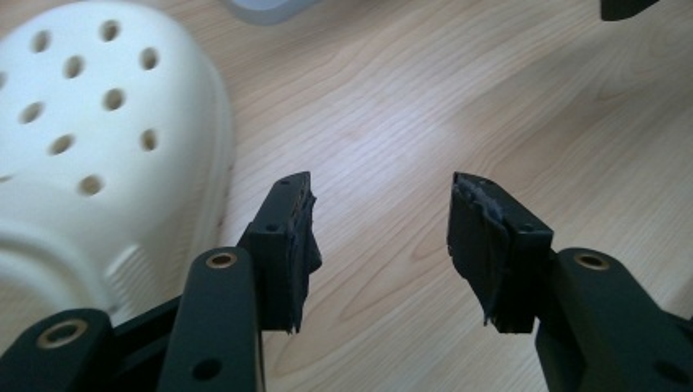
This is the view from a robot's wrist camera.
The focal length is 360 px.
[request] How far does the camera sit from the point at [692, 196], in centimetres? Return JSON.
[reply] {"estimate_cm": 23.5}
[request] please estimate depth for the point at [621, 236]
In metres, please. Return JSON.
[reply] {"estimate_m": 0.216}
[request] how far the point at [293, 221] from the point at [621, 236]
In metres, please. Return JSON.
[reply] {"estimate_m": 0.226}
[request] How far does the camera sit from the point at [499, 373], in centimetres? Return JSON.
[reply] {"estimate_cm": 17.8}
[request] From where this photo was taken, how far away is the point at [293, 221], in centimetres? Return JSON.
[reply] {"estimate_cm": 8.3}
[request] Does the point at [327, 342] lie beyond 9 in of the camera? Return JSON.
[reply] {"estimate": false}
